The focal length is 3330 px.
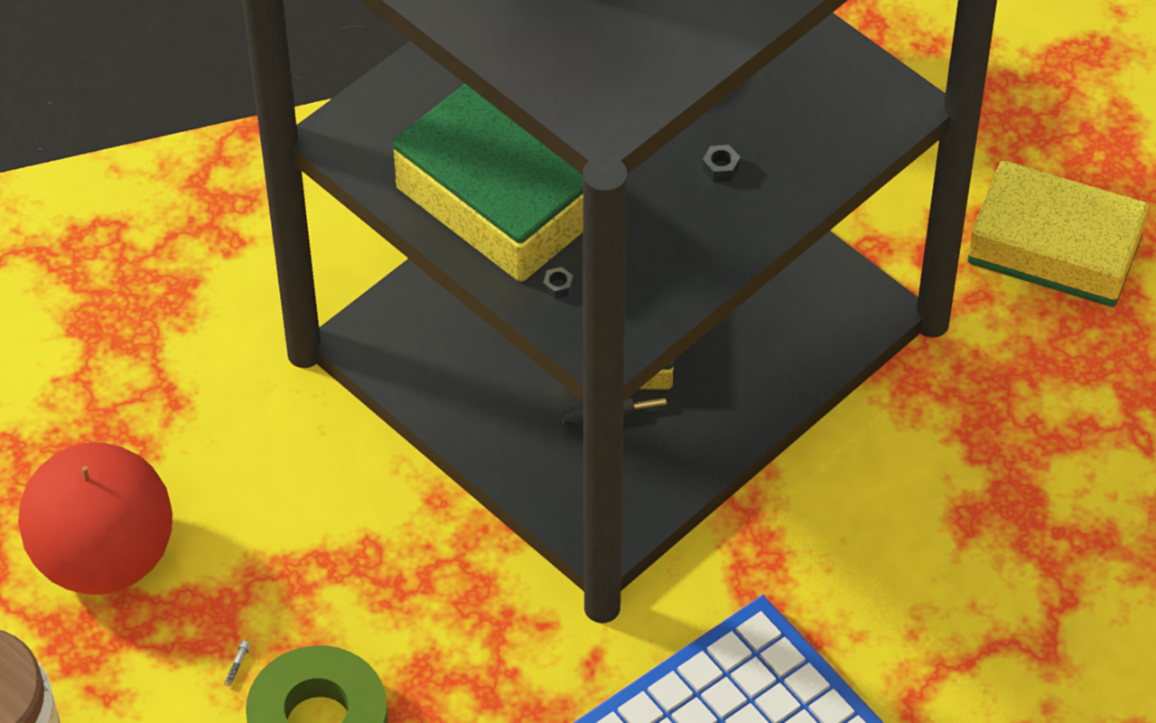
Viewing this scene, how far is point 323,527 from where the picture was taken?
1.738 meters

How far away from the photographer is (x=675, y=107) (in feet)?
4.728

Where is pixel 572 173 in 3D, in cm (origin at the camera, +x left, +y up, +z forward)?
(0.3, 9.0, 159.2)

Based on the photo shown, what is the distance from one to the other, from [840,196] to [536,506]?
0.780ft

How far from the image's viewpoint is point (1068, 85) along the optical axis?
1.911 meters

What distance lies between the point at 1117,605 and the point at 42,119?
1.306m

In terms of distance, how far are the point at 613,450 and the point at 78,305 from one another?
38.7 centimetres

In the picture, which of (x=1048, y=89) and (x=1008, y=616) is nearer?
(x=1008, y=616)

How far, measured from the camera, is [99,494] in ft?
5.463

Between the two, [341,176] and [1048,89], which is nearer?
[341,176]

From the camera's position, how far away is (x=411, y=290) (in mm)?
1810

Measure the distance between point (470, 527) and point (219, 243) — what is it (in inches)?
9.26

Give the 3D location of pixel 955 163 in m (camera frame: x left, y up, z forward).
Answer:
(-0.191, 0.100, 1.686)

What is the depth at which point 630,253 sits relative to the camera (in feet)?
5.282

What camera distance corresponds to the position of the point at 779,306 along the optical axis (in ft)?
5.917

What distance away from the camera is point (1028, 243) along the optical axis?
5.929 ft

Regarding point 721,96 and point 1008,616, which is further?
point 1008,616
